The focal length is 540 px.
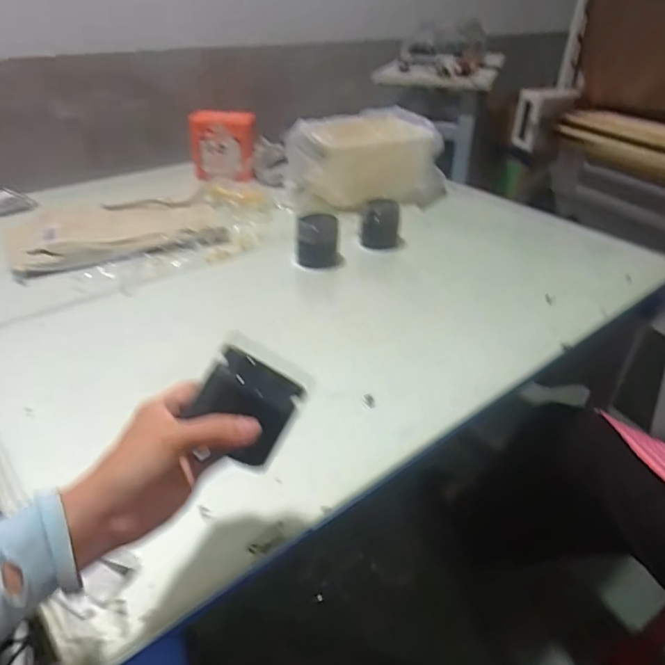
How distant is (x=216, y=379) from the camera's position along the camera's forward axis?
1.181 feet

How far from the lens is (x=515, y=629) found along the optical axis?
84.5 cm

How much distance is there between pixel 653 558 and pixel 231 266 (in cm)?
73.8

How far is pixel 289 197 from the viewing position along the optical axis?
0.990 metres

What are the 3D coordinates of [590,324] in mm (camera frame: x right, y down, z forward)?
(339, -11, 713)

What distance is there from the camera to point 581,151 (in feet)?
3.539

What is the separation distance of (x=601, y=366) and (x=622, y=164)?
44.6 centimetres

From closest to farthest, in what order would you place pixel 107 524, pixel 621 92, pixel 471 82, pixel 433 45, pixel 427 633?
pixel 107 524 < pixel 427 633 < pixel 621 92 < pixel 471 82 < pixel 433 45

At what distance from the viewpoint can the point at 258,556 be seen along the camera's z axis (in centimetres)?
43.5

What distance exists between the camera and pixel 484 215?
995mm

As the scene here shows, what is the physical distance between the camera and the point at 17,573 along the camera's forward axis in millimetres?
281

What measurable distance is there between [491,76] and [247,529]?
4.056ft

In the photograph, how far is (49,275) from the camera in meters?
0.775

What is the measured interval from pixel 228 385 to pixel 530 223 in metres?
0.799

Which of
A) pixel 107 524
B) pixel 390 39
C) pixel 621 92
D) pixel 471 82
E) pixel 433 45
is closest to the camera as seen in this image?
pixel 107 524

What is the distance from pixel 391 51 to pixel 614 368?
4.359 feet

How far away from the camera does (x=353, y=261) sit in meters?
0.877

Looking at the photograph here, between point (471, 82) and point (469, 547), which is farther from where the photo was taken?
point (471, 82)

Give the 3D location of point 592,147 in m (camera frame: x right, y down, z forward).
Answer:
(0.509, -0.363, 1.063)

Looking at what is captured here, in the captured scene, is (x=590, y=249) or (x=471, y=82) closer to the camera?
(x=590, y=249)

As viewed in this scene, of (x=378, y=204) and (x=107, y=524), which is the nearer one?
(x=107, y=524)

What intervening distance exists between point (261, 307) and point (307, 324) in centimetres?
7.5

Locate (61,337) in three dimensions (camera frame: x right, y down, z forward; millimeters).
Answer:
(-352, 6, 705)
